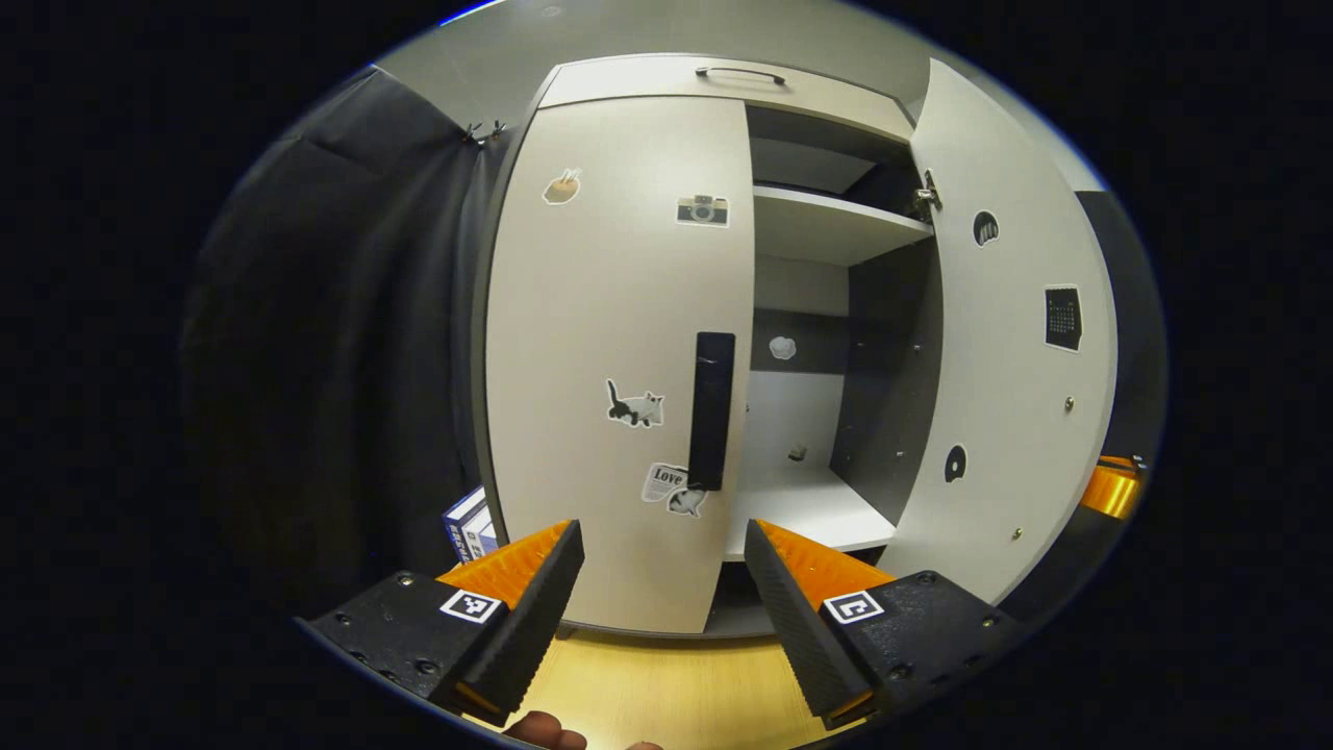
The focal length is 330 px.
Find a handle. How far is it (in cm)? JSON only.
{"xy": [714, 345], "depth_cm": 24.6}
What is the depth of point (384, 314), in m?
0.510
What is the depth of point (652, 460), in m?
0.303
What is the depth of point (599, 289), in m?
0.281
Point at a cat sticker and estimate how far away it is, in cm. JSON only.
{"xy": [636, 413], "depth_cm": 29.6}
